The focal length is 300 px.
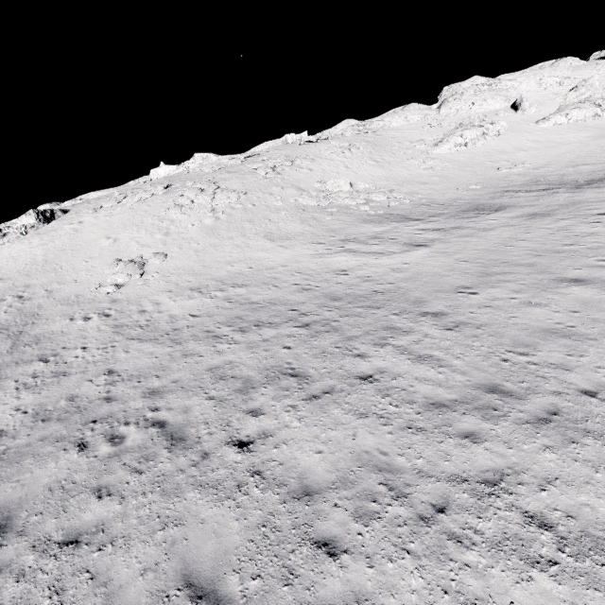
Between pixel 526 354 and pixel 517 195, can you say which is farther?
pixel 517 195

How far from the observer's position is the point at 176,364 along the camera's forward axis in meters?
12.3

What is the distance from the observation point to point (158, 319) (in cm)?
1641

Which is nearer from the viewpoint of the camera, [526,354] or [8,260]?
[526,354]

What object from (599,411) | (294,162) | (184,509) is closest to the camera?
(184,509)

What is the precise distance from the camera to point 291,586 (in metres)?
5.28

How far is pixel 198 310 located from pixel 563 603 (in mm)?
15888

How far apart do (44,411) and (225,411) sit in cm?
720

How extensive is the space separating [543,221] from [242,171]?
101 ft

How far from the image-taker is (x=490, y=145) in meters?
40.3

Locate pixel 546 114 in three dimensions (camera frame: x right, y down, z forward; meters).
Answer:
(35.54, -27.29, 44.00)

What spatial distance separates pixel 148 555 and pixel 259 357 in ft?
21.2

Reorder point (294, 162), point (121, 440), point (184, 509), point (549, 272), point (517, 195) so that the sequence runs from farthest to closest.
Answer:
1. point (294, 162)
2. point (517, 195)
3. point (549, 272)
4. point (121, 440)
5. point (184, 509)

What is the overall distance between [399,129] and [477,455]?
54608 mm

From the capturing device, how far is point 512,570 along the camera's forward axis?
509cm

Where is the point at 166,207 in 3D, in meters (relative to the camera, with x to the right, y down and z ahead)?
(-13.74, -9.62, 30.64)

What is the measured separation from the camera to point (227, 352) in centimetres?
1241

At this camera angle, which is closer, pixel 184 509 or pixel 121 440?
pixel 184 509

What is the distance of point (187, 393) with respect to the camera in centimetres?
1047

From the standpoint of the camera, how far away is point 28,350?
1546 centimetres

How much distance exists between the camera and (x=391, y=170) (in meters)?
36.6

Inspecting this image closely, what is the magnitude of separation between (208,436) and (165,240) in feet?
70.4

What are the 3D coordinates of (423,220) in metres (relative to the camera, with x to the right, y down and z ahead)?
(9.57, -6.45, 23.84)
